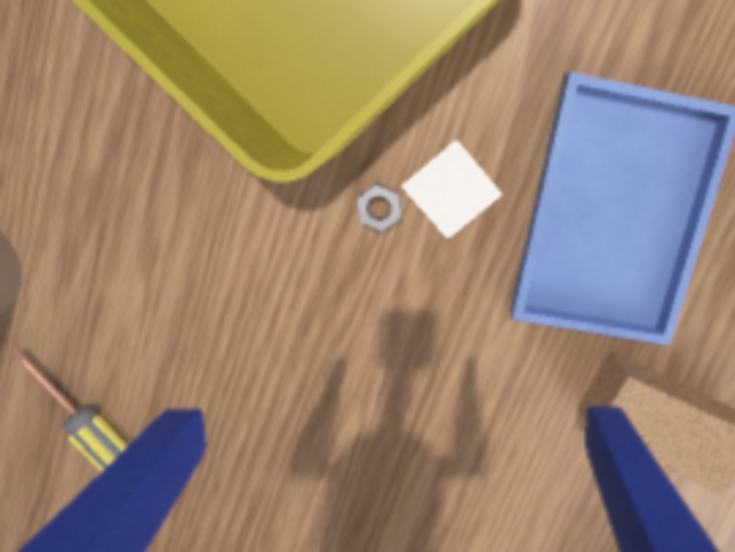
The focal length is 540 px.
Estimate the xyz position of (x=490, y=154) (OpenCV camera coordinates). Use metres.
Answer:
(0.082, -0.079, 0.331)

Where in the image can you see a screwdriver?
(83, 424)

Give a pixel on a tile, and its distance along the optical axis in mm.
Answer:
[452, 189], 340 mm

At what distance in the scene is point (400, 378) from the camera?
394 mm

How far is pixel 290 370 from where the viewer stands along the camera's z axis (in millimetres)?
402

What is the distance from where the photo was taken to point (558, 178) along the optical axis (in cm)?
32.8

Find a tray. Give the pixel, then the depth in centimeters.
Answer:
(621, 209), 32.9 centimeters

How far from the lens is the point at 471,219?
348mm

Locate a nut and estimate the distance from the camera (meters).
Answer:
[381, 219], 0.345 meters

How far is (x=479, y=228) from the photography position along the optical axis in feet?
1.145

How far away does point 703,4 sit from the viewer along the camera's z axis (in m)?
0.282

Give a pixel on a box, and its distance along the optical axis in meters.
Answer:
(676, 422), 0.340 meters

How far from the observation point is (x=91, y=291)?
0.399 metres

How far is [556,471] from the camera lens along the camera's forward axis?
40.5cm
